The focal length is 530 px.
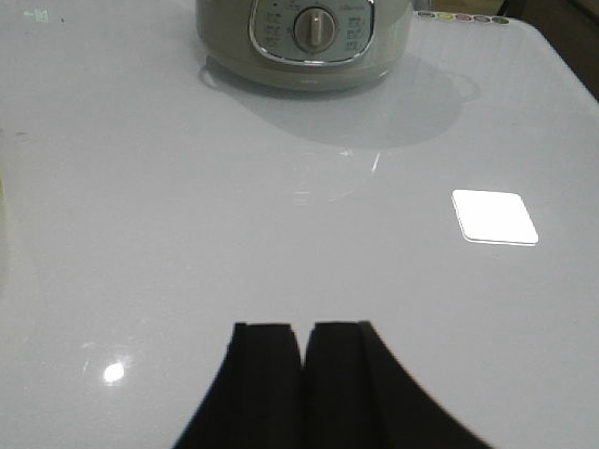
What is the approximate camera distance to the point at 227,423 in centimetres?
8.2

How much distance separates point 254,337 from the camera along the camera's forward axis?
108mm

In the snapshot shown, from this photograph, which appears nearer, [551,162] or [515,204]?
[515,204]

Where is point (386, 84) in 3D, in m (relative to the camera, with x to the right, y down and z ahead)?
(0.103, -0.165, 0.629)

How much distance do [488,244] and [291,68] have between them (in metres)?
0.260

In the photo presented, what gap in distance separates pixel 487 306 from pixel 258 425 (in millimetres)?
330

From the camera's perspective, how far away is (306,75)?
21.49 inches

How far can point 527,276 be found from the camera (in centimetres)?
40.6

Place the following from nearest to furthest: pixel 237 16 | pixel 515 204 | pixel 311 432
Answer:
pixel 311 432
pixel 515 204
pixel 237 16

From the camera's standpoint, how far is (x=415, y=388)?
9.0 centimetres

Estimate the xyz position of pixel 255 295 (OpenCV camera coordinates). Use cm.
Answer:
(-3.0, 4.9, 37.0)

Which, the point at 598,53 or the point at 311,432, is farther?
the point at 598,53

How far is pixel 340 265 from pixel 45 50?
45.5 cm

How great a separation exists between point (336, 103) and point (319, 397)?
0.517 metres

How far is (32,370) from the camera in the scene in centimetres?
31.5

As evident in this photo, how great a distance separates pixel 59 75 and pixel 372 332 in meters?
0.571

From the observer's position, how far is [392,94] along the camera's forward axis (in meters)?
0.609

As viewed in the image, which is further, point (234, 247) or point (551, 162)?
point (551, 162)

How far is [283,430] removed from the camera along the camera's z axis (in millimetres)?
82

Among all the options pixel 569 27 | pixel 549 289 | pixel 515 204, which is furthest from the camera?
pixel 569 27

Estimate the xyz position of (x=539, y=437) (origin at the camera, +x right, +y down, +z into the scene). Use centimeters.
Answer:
(13.8, 12.2, 31.1)

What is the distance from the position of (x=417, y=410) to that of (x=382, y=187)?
1.309 ft

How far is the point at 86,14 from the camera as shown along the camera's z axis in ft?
2.307
